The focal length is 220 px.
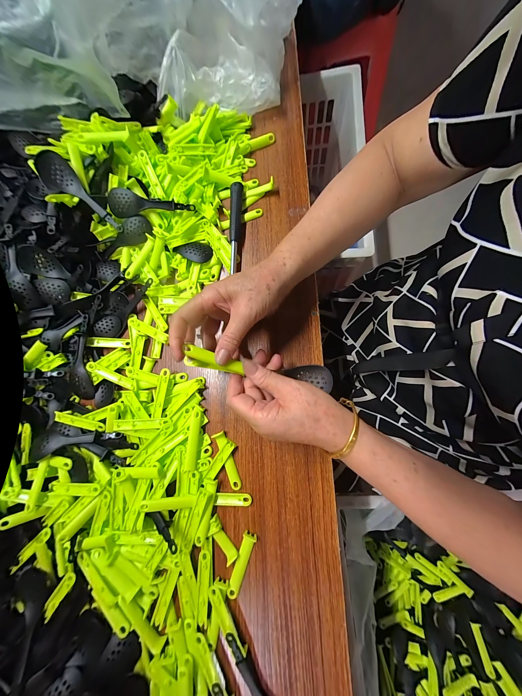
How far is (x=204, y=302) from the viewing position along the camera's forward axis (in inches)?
9.37

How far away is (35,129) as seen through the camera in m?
0.367

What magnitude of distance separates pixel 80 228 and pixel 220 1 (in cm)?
39.6

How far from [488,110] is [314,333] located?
0.803ft

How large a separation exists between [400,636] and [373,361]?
0.693 meters

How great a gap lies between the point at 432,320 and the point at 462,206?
146 millimetres

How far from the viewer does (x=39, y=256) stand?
337 mm

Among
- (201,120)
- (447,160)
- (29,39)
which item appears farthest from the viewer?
(201,120)

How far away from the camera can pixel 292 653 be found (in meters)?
0.252

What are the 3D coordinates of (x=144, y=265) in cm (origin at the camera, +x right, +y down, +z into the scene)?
(-18.9, -13.4, 35.9)

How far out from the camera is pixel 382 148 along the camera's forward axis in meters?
0.256

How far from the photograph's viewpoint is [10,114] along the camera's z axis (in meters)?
0.344

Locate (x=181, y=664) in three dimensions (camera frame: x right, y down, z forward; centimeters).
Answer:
(-9.0, 36.0, 25.0)

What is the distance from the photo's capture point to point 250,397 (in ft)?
0.811

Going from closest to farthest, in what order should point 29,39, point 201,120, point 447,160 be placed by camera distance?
point 447,160
point 29,39
point 201,120

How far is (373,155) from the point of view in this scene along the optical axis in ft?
0.846

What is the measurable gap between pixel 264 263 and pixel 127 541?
39.3cm

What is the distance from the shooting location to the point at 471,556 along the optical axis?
0.656 ft

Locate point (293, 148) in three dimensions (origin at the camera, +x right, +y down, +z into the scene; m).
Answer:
(0.056, -0.347, 0.383)

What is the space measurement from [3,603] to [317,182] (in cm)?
140.8

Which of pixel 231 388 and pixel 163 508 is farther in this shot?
pixel 163 508

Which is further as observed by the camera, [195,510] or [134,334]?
[134,334]

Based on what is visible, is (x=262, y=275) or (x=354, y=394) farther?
(x=354, y=394)
